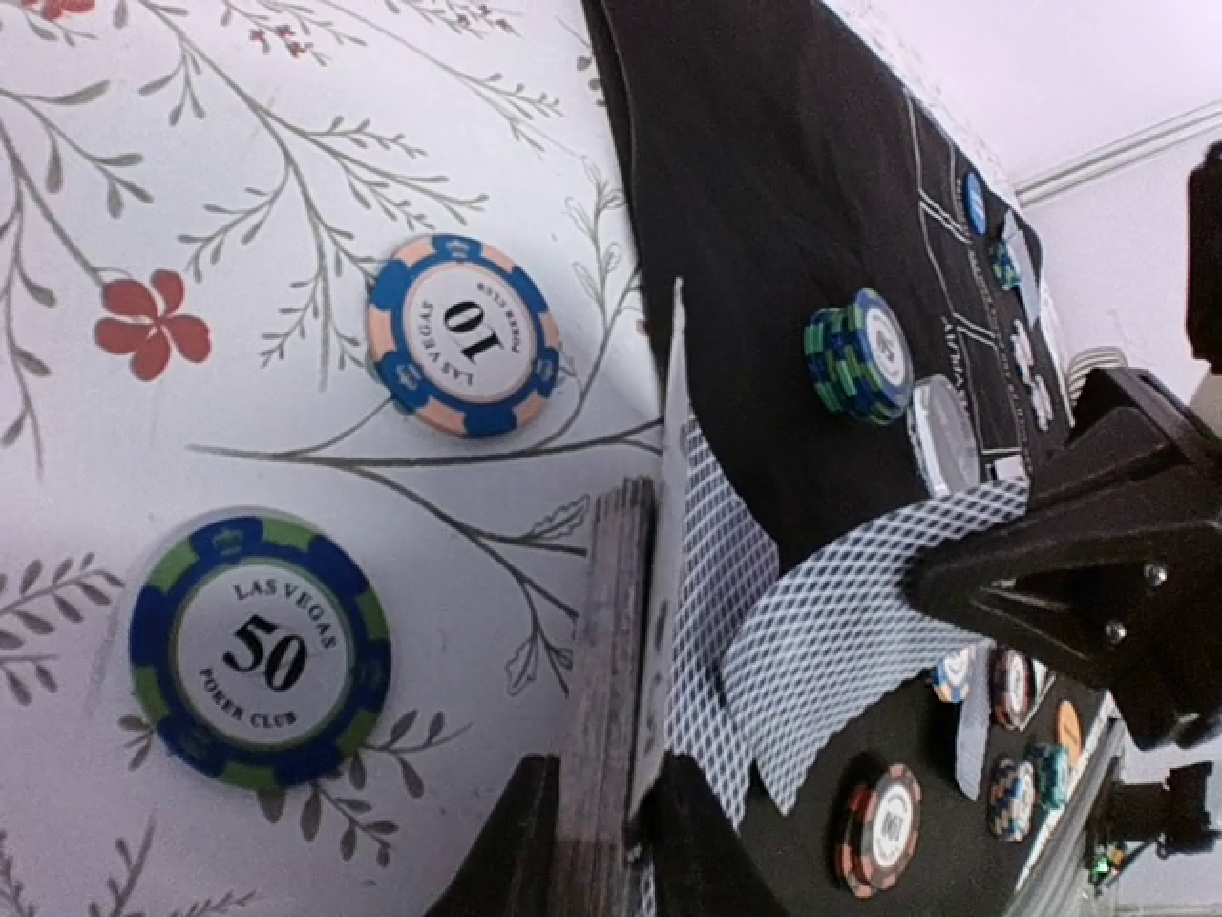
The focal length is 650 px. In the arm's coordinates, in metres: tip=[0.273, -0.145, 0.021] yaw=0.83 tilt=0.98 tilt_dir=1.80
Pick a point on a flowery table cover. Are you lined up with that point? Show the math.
Flowery table cover: at (218, 163)
Going straight down, the gripper lands at: (543, 764)
Gap right in the picture ≈ -0.073 m
Gap up in the picture ≈ 0.096 m
Picture right, in the arm's axes = (cos(yaw), sin(yaw)) = (cos(0.83), sin(0.83)) = (0.675, 0.738)
Picture up, in the arm's axes = (-sin(yaw), cos(yaw)) = (-0.738, 0.675)
Move = gap right × picture right + gap up × picture up = -0.073 × (0.675, 0.738) + 0.096 × (-0.738, 0.675) = (-0.120, 0.011) m
New position = tip + move = (0.273, -0.145) + (-0.120, 0.011) = (0.153, -0.134) m
Distance to move = √((-0.120)² + 0.011²) = 0.121 m
Lined up (within 0.02 m)? 0.121 ≥ 0.02, so no
